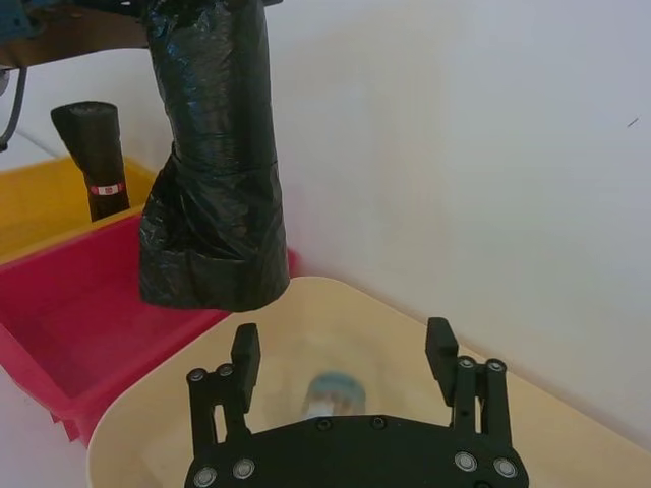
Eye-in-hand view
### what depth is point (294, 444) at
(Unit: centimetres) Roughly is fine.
11 centimetres

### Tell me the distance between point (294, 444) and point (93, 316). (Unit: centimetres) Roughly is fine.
36 centimetres

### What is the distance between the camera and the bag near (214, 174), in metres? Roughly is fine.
0.17 metres

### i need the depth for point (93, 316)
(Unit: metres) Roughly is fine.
0.39 metres

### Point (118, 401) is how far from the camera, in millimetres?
247 millimetres

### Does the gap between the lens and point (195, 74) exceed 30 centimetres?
No

